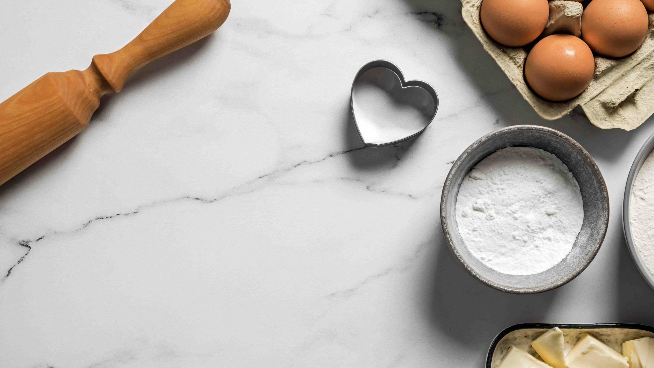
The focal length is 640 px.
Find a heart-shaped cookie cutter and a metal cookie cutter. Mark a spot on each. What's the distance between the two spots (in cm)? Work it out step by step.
Heart-shaped cookie cutter: at (402, 87), depth ≈ 42.9 cm
Metal cookie cutter: at (392, 111), depth ≈ 43.7 cm
Gap across the image ≈ 1.6 cm
Depth gap = 43.7 − 42.9 = 0.8 cm
Total distance = √(gap across the image² + depth gap²) = √(1.6² + 0.8²) = 1.8 cm
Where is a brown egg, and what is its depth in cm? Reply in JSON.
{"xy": [560, 67], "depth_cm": 38.7}
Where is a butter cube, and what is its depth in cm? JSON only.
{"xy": [596, 362], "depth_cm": 41.6}
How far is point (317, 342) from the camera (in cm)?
44.8
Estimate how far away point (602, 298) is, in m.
0.45
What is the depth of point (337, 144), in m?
0.44
